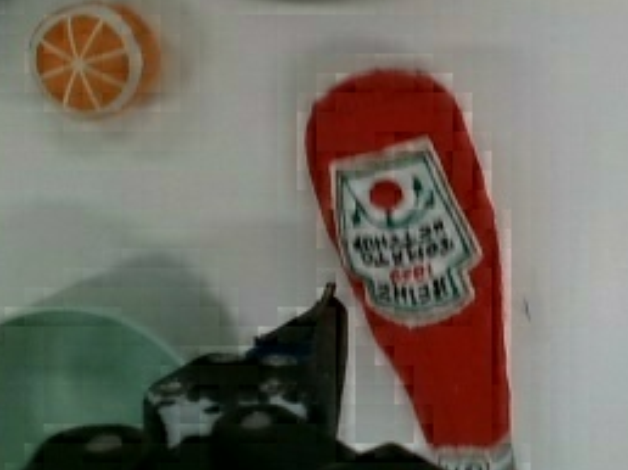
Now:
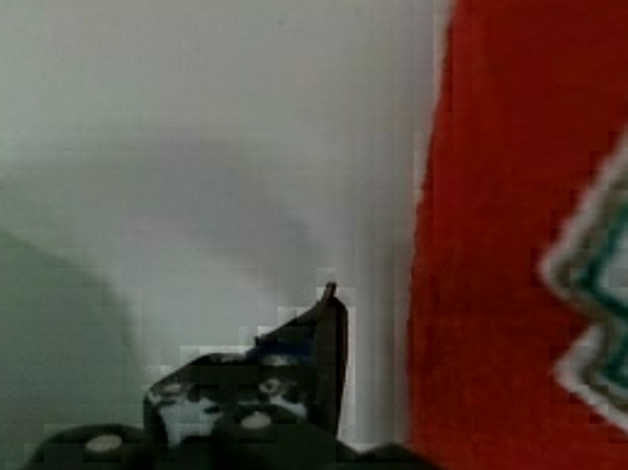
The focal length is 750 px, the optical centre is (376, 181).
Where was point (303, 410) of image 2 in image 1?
on the gripper
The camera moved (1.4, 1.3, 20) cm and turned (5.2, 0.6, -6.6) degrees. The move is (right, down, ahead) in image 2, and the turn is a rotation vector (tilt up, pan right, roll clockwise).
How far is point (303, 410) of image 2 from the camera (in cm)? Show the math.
Same point in image 1: it moves with the camera, so can't triangulate
Depth ~ 10.9 cm
